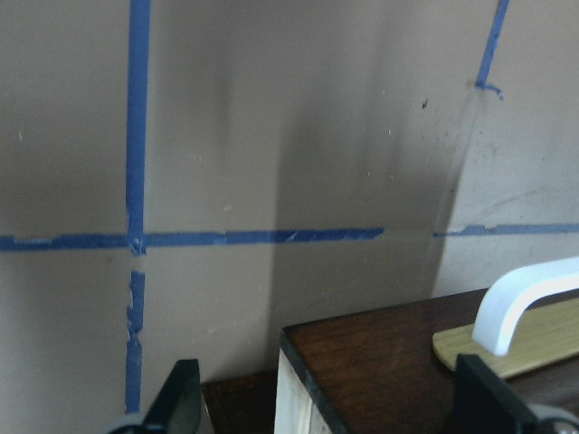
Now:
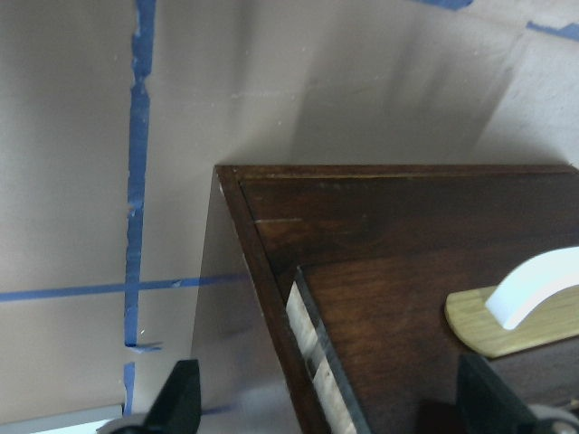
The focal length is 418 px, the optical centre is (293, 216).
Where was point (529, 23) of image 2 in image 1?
[434, 234]
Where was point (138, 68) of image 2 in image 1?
[132, 327]
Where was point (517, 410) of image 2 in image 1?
on the gripper
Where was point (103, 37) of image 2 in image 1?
[105, 313]
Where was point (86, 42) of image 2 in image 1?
[92, 319]
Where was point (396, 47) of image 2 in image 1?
[333, 271]
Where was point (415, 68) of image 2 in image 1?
[353, 281]
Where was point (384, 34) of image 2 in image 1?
[321, 265]
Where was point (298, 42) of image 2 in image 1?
[255, 285]
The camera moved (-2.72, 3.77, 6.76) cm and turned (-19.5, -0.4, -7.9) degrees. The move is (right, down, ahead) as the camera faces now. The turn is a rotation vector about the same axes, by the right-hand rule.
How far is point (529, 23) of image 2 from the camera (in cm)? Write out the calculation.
Same point in image 1: (434, 234)
Lens distortion: small
With the camera's turn undone = (434, 234) rotated by (19.5, 0.4, 7.9) degrees = (449, 109)
Disparity in y = 109 - 23 = 86 px
Pixels from centre = 109 - 216 = -107 px
Depth = (focal length * move down - pixels from centre * move ahead) / disparity = (418 * 3.77 - (-107) * 6.76) / 86 = (1575.86 - (-723.32)) / 86 = 2299.18 / 86 = 26.7 cm
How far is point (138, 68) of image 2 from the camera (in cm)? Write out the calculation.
Same point in image 1: (132, 327)
Lens distortion: small
With the camera's turn undone = (132, 327) rotated by (19.5, 0.4, 7.9) degrees = (135, 160)
Disparity in y = 160 - 68 = 92 px
Pixels from centre = 160 - 216 = -56 px
Depth = (focal length * move down - pixels from centre * move ahead) / disparity = (418 * 3.77 - (-56) * 6.76) / 92 = (1575.86 - (-378.56)) / 92 = 1954.42 / 92 = 21.2 cm
